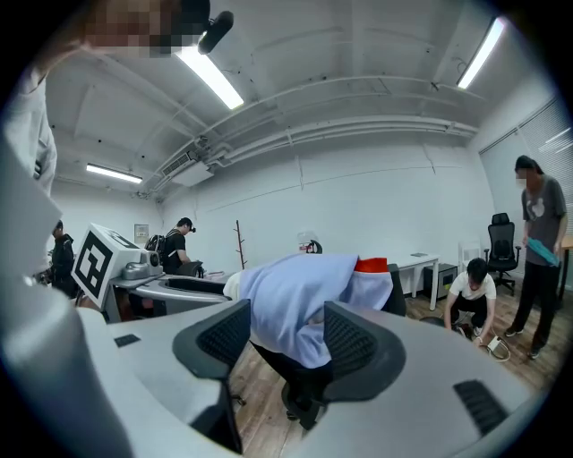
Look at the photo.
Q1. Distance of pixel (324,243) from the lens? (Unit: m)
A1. ~2.0 metres

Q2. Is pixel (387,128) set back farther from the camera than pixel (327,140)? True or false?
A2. False

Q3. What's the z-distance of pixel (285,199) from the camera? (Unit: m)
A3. ~2.2 metres

